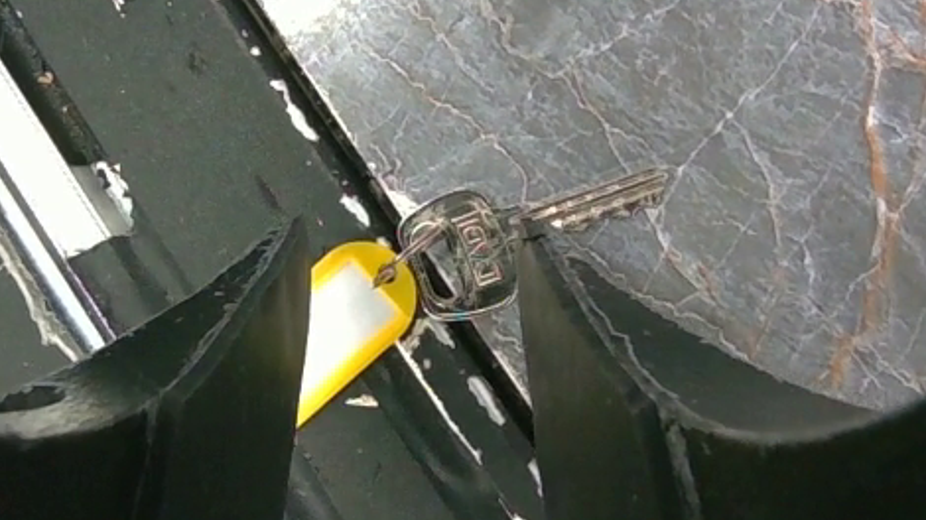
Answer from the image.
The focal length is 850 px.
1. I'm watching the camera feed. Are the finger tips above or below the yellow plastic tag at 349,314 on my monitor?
In the picture, the finger tips are above the yellow plastic tag at 349,314.
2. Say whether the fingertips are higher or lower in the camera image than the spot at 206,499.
In the camera image, the fingertips appear higher than the spot at 206,499.
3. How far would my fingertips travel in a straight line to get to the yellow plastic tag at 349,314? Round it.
About 3 cm straight-line.
